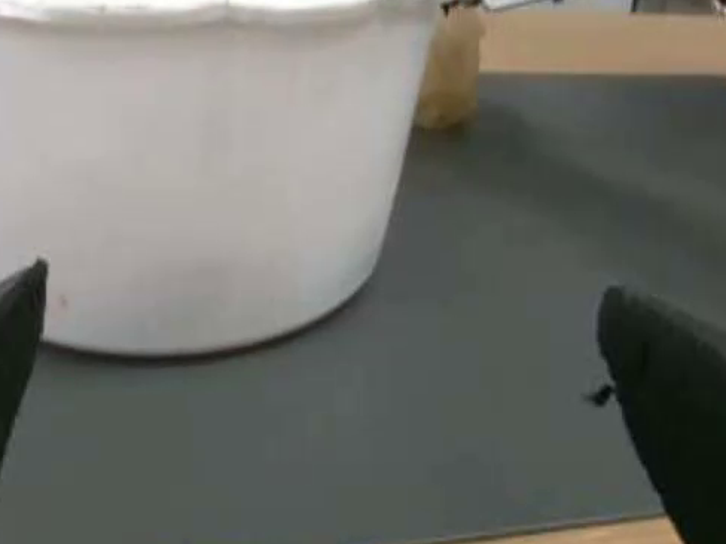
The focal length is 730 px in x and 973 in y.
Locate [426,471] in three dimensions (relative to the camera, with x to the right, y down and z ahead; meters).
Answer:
(0.018, 0.045, 0.218)

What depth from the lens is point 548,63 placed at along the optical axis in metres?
0.64

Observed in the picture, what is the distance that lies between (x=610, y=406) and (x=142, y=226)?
0.537ft

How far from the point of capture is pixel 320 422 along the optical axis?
22.8 centimetres

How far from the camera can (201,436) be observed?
0.21 meters

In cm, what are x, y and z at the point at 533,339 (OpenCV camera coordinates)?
(6.3, 1.9, 28.4)

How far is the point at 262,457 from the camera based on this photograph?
21.2cm

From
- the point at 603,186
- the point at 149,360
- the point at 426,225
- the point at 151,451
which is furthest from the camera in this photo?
the point at 603,186

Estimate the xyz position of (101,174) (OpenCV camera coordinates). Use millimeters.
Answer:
(-78, -22, 208)

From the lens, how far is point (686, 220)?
396 mm

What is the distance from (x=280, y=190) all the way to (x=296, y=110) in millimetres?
21

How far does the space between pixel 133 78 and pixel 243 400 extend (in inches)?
3.32

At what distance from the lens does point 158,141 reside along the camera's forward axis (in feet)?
0.68

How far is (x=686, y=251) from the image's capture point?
1.199ft

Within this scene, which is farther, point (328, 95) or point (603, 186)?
point (603, 186)

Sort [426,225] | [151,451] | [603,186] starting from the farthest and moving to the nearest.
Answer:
[603,186], [426,225], [151,451]

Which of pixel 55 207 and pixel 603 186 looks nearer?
pixel 55 207

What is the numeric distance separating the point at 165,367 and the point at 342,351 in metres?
0.06

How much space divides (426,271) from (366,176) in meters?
0.07

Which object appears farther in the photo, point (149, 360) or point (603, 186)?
point (603, 186)

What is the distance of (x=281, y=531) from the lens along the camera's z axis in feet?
0.63

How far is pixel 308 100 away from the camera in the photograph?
226 millimetres

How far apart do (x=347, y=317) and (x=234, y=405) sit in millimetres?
65
